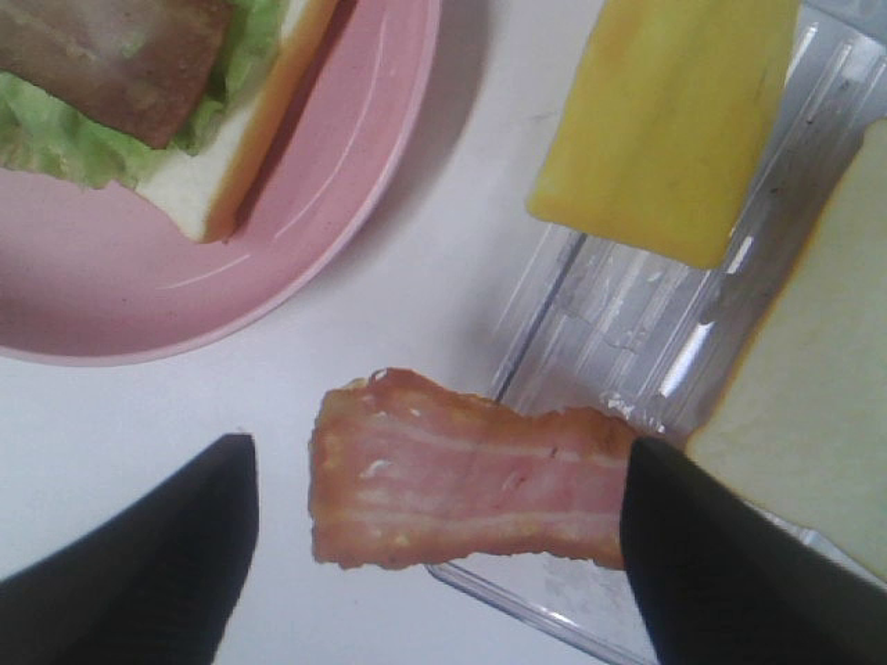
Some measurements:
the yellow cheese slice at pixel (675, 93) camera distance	15.8 centimetres.
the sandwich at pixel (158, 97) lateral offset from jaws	7.1 centimetres to the left.
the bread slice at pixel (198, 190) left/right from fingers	6.6 centimetres to the left.
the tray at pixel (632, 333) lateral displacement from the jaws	6.1 centimetres to the right.
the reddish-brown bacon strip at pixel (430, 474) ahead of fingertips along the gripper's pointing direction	3.7 centimetres.
